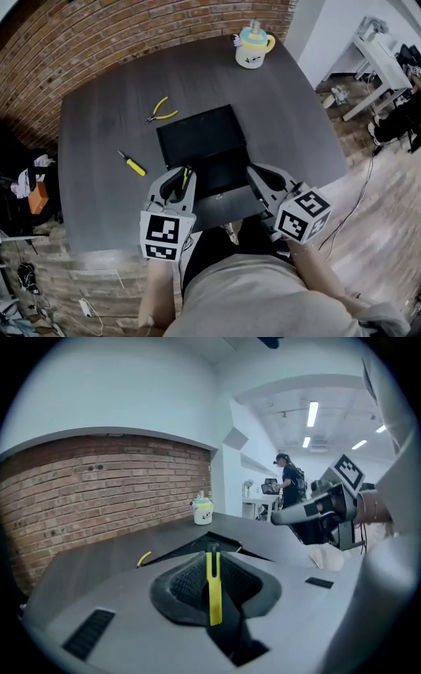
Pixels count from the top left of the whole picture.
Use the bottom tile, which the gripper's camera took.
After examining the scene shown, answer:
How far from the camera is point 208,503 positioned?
2.051 feet

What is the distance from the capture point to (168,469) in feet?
2.58

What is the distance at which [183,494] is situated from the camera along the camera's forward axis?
3.046 feet

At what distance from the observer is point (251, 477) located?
82.07 inches

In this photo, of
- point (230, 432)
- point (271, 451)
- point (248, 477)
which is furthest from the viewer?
point (271, 451)

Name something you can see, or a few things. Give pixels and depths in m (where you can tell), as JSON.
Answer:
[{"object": "open black box", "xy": [173, 553], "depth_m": 0.245}, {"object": "thin yellow utility knife", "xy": [215, 590]}]

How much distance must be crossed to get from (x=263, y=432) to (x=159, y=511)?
3218 millimetres

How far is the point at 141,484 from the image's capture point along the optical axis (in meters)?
0.64

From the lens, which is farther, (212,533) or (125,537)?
(125,537)

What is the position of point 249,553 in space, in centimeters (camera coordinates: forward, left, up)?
(25.3, -10.8, -14.0)

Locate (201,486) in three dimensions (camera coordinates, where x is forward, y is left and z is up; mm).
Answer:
(1084, 108, 195)

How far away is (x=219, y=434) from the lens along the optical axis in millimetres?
976

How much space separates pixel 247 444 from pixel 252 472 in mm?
730

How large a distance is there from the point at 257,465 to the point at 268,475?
4.402ft

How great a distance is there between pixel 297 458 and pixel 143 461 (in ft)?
20.07

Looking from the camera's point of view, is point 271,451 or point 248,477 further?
point 271,451

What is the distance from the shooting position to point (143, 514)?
0.67m

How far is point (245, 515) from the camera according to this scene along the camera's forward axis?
5.795ft
